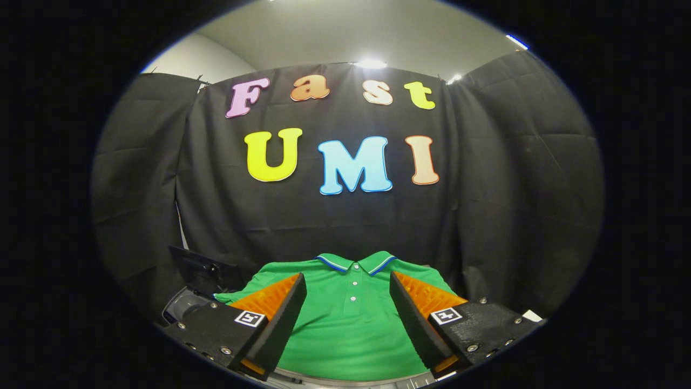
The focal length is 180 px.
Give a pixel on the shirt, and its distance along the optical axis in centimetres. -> [349, 330], 17.7 cm
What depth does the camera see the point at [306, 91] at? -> 82.1 cm
